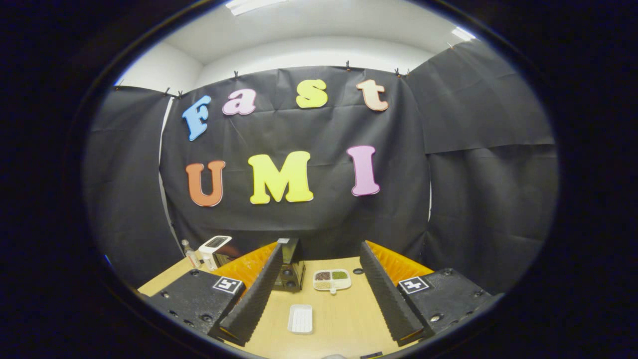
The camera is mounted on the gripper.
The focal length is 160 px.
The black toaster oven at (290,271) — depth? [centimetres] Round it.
46 centimetres
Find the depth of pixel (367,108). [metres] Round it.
0.86 metres
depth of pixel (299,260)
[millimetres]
598 millimetres
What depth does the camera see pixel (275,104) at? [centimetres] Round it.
85 centimetres
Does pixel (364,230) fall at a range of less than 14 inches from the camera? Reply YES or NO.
NO
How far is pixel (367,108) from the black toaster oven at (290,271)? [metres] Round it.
1.03 metres
